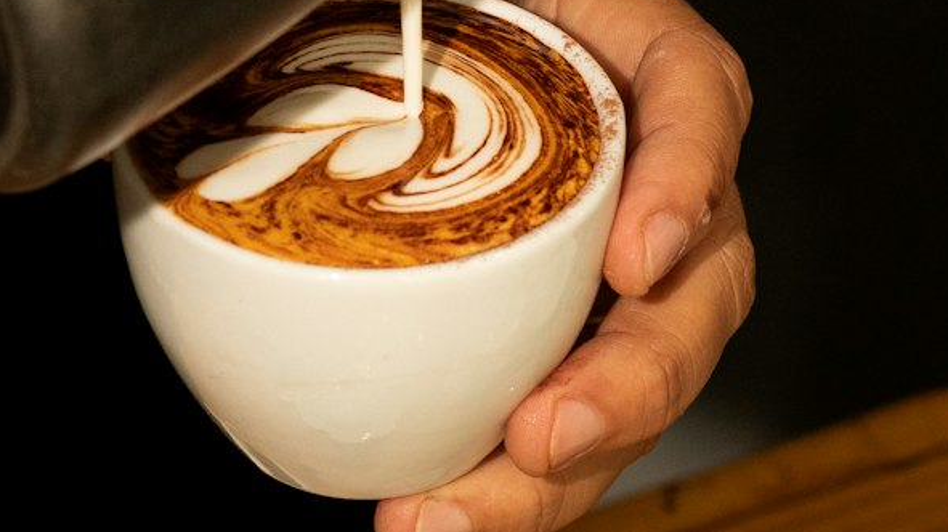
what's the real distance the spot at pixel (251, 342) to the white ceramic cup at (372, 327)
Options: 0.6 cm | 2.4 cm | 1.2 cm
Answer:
2.4 cm
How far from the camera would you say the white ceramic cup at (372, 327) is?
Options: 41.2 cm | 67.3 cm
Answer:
67.3 cm
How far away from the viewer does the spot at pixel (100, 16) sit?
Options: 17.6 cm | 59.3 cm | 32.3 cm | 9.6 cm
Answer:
59.3 cm
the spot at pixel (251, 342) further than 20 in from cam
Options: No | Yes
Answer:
Yes
